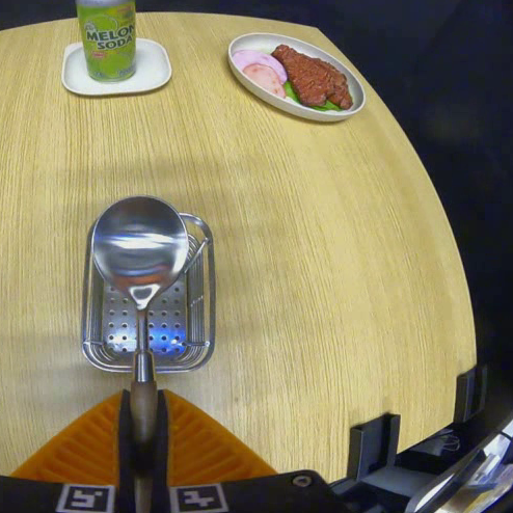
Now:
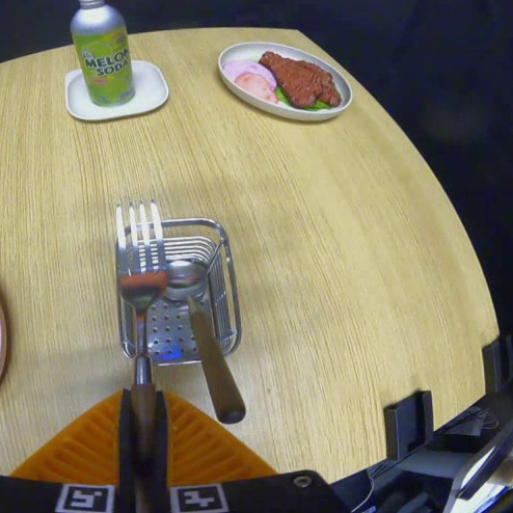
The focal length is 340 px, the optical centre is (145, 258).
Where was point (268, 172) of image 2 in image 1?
[265, 169]
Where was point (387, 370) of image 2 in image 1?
[360, 389]
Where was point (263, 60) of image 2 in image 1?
[276, 53]
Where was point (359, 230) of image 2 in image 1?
[352, 240]
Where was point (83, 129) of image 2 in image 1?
[76, 103]
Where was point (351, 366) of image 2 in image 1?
[323, 380]
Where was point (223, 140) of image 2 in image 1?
[223, 130]
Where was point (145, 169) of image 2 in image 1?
[136, 152]
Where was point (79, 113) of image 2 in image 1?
[74, 87]
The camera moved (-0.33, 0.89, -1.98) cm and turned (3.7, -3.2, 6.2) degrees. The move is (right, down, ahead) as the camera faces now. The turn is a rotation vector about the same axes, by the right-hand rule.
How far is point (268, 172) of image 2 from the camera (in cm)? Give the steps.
Same point in image 1: (265, 169)
Lens distortion: too large to triangulate
Estimated depth: about 34.3 cm
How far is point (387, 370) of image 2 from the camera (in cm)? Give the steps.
Same point in image 1: (360, 389)
Lens distortion: too large to triangulate
Estimated depth: about 25.1 cm
